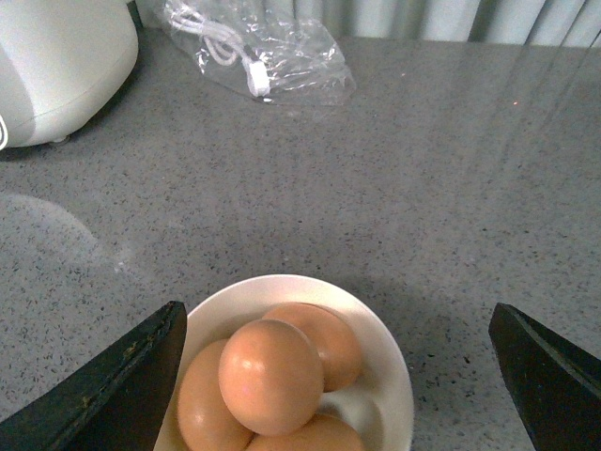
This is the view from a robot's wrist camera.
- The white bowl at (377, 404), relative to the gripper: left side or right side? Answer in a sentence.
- To line up with the white bowl at (377, 404), the gripper must shift right.
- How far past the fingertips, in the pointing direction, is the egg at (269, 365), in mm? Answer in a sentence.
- The approach depth from the fingertips to the egg at (269, 365) is about 20 mm.
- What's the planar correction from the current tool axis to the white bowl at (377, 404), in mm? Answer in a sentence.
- To center the white bowl at (377, 404) on the tool axis, the gripper moves 30 mm to the right and 98 mm down.
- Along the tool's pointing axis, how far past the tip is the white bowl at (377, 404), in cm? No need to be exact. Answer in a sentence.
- In the pointing direction, the distance still to close between the jaws and the white bowl at (377, 404) is 4 cm.
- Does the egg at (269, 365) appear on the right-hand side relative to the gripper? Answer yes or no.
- No
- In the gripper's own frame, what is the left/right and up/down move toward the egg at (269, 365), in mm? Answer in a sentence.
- To line the gripper up with the egg at (269, 365) in its own frame, it should move 20 mm to the left and 44 mm down.
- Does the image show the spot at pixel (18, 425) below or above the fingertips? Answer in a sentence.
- In the image, the spot at pixel (18, 425) is below the fingertips.
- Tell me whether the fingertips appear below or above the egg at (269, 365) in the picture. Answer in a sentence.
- In the picture, the fingertips are above the egg at (269, 365).
